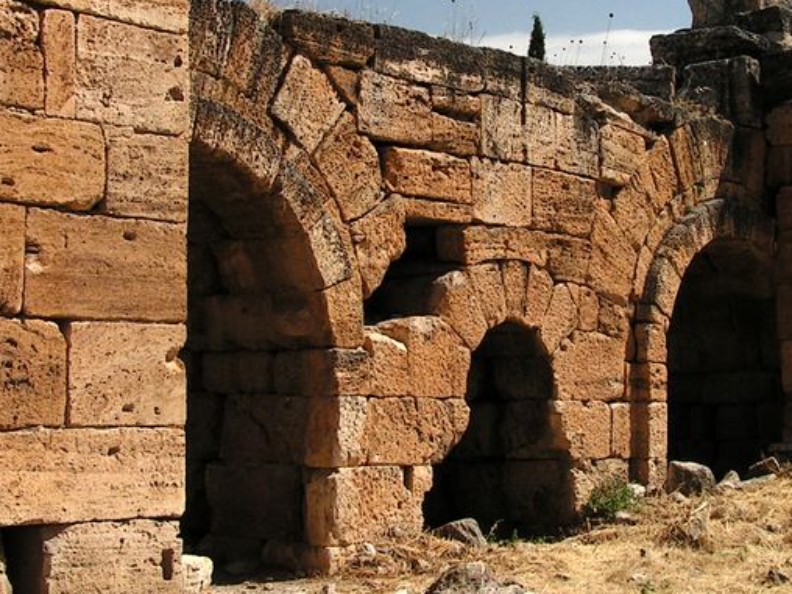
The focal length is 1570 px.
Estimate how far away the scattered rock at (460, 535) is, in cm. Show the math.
Edge pixels: (434, 529), (486, 545)
Real size ≈ 35.7 cm
Size in the image = √((486 - 434)² + (545 - 529)²) = 54 px
Distance from the camera = focal length × real size / size in the image = 1570 × 35.7 / 54 = 1037.9 cm
